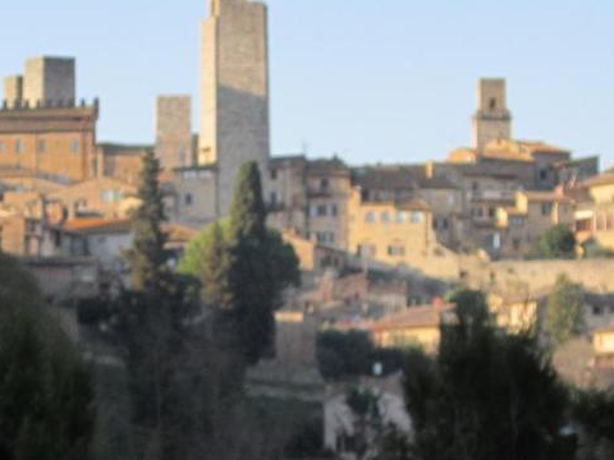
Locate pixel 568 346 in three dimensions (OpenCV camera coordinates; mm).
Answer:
(9721, 4359, 79658)

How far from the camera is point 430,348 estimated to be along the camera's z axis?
6890cm

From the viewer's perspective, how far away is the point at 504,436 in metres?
14.3

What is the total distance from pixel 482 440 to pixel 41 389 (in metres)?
4.45

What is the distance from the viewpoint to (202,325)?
6190cm

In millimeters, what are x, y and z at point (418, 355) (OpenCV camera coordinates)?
(892, 1006, 17047)

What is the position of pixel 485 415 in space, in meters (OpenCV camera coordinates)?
(1.19, 1.24, 14.25)

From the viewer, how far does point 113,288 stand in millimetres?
63192

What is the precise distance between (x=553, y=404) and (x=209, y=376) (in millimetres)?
33343

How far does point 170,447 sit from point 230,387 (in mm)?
14201

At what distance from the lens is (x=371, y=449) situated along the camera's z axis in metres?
53.7

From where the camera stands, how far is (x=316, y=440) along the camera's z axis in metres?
59.4

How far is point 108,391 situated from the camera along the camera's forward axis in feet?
140

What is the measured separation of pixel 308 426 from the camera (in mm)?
60648

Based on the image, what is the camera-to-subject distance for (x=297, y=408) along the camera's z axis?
6324 centimetres

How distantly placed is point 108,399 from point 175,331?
46.0ft
